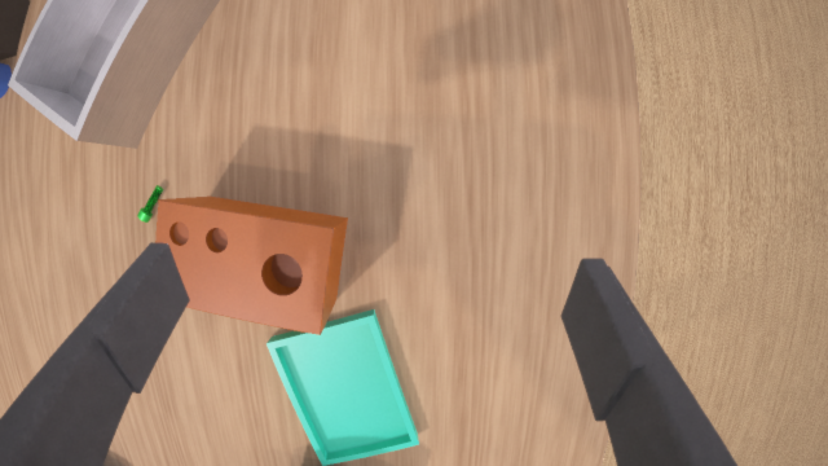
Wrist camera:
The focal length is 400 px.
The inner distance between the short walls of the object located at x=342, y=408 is 9 cm.
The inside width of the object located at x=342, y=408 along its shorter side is 6 cm.
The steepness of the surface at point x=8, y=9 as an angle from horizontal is 90°.
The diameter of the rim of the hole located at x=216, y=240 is 1 cm.
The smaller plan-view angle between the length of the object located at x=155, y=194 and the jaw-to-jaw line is 54°.
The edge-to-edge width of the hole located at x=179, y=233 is 1 cm.
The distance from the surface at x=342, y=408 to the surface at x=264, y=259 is 12 cm.
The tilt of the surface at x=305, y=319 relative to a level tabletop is 0°.
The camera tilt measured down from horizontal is 83°.
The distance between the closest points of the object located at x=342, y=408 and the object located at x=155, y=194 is 11 cm.
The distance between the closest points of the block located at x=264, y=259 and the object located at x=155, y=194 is 3 cm.
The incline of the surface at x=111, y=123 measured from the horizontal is 90°.
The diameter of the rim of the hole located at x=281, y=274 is 2 cm.
